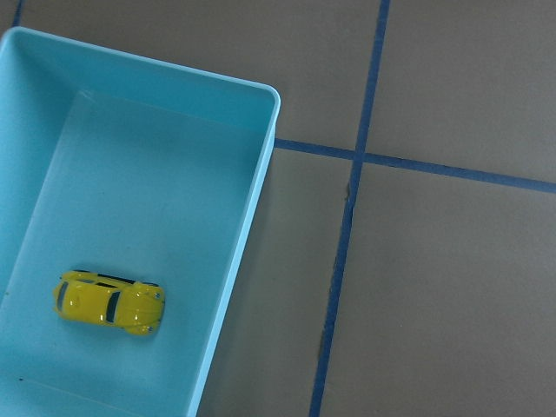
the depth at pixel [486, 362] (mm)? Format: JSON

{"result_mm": 392}

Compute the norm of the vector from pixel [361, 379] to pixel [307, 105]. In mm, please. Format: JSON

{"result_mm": 288}

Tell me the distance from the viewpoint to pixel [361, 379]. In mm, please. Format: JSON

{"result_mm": 395}

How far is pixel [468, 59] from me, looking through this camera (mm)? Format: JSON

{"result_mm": 434}

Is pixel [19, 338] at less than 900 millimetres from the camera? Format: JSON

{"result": true}

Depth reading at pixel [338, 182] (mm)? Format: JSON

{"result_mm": 423}

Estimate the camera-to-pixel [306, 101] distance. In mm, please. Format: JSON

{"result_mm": 437}

